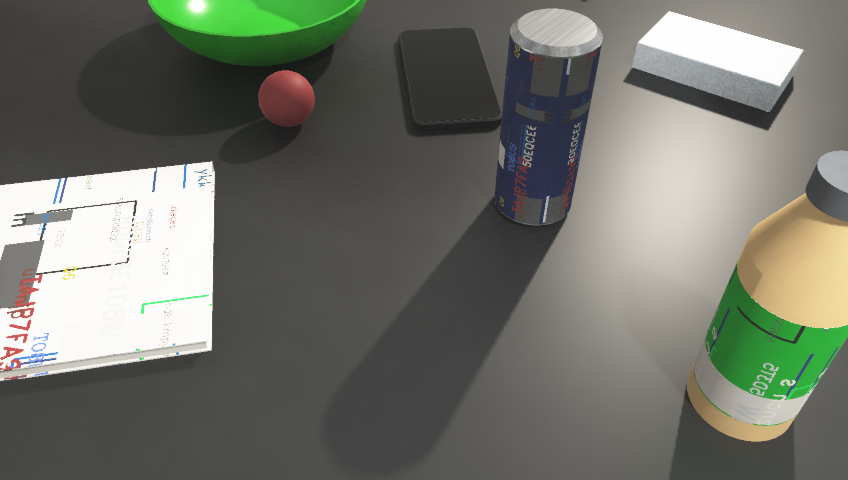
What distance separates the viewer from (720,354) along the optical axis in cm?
35.7

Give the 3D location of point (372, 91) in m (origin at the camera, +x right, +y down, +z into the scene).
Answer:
(-0.043, -0.125, 0.612)

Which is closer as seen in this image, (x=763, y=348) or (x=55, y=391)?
(x=763, y=348)

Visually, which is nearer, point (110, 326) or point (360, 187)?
point (110, 326)

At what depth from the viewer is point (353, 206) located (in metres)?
0.507

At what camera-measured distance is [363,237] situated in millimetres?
484

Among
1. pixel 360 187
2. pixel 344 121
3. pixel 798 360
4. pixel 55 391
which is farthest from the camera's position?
pixel 344 121

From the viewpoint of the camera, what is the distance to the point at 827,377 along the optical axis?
40.5cm

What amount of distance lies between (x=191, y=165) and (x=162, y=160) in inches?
1.35

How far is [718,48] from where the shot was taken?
24.24 inches

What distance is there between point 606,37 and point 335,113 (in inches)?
10.72

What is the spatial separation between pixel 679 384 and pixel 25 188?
444 mm

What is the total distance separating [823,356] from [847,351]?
11.1 centimetres

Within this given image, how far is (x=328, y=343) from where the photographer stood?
1.380 ft

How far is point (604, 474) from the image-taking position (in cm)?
36.3

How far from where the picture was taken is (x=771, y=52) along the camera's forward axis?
61.1 centimetres

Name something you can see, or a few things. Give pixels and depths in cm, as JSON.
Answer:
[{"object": "box", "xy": [717, 60], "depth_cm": 60.1}]

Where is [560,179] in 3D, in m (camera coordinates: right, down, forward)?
(0.087, -0.038, 0.463)
